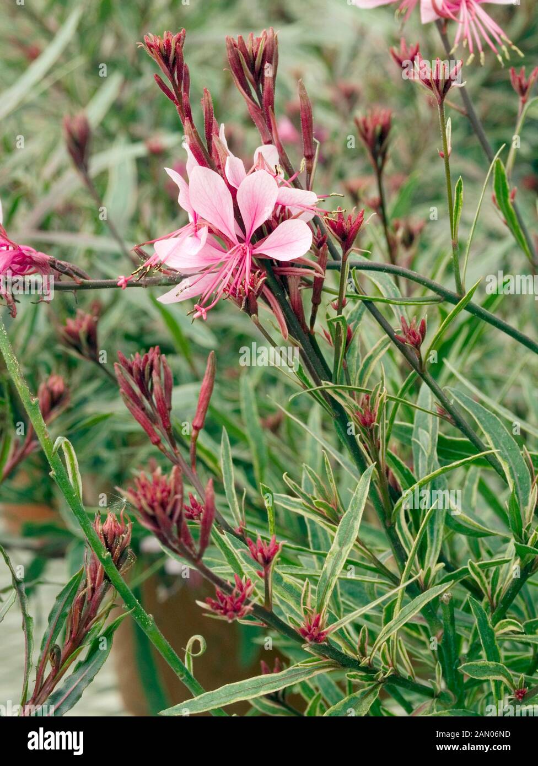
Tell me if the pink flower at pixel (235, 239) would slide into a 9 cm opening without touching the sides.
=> Yep
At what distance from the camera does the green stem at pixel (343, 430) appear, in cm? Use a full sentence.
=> The green stem at pixel (343, 430) is at a depth of 29.2 cm.
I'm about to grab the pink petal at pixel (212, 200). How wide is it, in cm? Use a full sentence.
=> The span of the pink petal at pixel (212, 200) from edge to edge is 0.9 cm.
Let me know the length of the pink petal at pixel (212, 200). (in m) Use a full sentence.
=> Judging from the image, the pink petal at pixel (212, 200) is about 0.019 m long.
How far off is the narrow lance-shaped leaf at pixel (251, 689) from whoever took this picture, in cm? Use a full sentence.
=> Relative to the camera, the narrow lance-shaped leaf at pixel (251, 689) sits at a depth of 27.5 cm.
